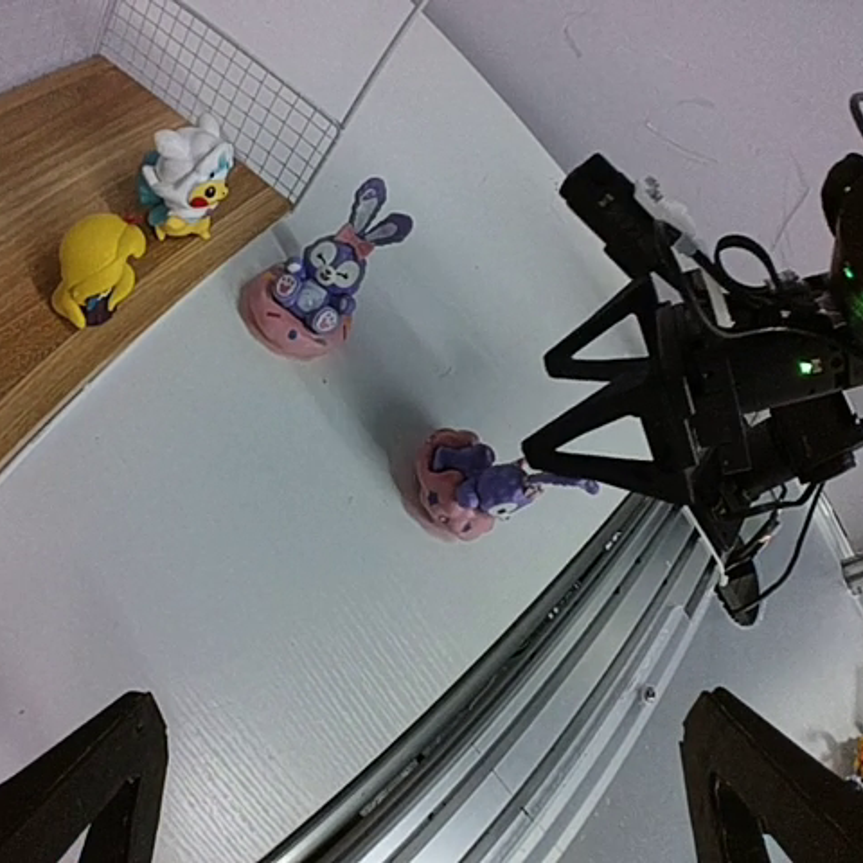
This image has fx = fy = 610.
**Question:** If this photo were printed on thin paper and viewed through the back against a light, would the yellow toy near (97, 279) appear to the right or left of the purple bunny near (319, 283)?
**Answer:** Right.

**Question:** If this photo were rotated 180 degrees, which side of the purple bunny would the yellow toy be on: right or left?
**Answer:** Right.

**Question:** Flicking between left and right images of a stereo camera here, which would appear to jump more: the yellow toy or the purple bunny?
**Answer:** The yellow toy.

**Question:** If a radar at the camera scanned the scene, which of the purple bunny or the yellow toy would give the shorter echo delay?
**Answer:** The yellow toy.

